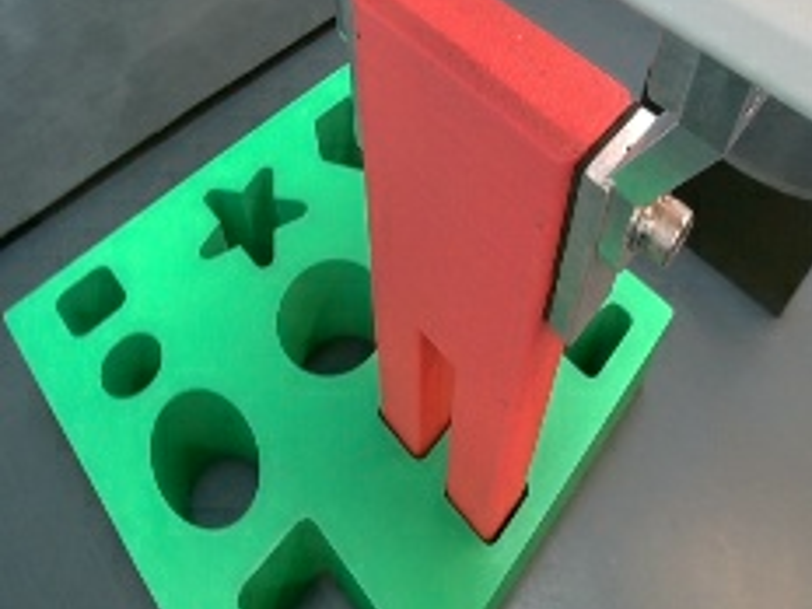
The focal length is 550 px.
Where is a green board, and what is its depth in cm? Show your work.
Position in the image: (197, 337)
Opposite edges: (80, 260), (516, 572)
Apparent span = sqrt((516 - 80)**2 + (572 - 260)**2) = 536 px
True span ~ 23.3 cm
Distance from the camera = focal length * true span / apparent span = 550 * 23.3 / 536 = 23.9 cm
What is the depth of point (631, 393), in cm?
28.0
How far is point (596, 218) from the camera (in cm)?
10.8
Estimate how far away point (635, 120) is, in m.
0.111
